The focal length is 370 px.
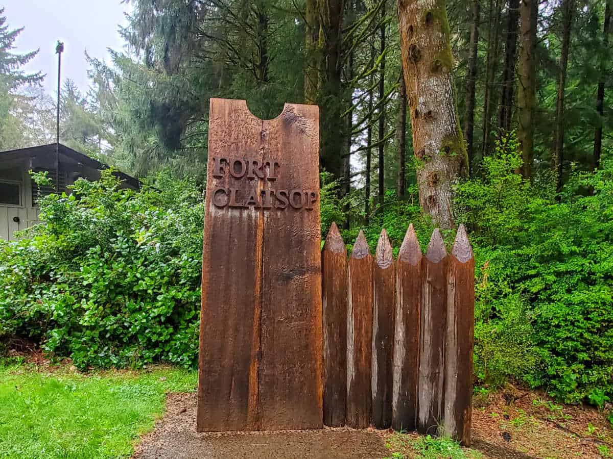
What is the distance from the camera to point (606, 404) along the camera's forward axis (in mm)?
3100

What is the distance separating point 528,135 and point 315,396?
26.3 ft

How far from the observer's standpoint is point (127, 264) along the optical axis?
14.1ft

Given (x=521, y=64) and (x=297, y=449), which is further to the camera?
(x=521, y=64)

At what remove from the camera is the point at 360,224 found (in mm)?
8305

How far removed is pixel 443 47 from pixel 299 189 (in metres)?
3.59

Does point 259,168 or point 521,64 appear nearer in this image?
point 259,168

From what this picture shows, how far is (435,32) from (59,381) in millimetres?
5695

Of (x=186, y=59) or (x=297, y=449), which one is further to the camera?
(x=186, y=59)

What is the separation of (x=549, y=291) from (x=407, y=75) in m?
3.18

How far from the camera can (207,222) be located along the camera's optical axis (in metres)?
2.38

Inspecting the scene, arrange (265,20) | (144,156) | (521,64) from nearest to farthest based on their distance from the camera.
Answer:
(521,64)
(265,20)
(144,156)

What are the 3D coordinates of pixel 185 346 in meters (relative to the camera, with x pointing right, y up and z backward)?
(-1.28, -1.23, -3.90)

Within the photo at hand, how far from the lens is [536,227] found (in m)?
3.90

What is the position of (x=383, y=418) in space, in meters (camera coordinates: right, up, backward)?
(0.51, -1.24, -2.42)

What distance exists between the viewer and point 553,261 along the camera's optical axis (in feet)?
12.0

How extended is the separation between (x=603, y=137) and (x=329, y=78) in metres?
10.1

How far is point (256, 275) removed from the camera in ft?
7.93

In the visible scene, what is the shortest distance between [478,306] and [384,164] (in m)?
15.7

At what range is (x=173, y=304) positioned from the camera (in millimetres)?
3965

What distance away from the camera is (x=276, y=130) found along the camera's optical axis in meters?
2.54

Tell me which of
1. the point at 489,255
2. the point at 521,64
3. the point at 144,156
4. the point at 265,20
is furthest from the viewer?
the point at 144,156

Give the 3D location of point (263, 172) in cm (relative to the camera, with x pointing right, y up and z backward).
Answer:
(-29, 38, -248)
